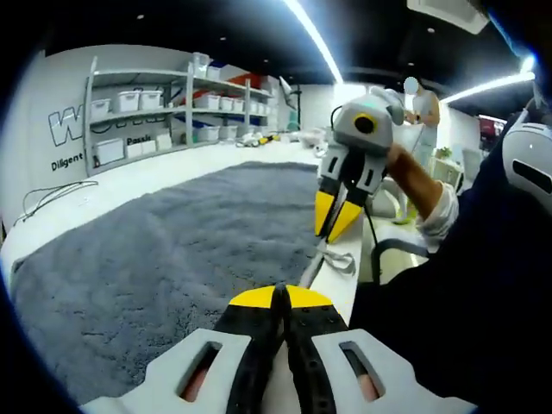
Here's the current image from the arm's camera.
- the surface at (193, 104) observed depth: 2623 mm
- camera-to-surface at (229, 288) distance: 118 mm
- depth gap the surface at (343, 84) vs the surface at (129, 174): 4143 mm
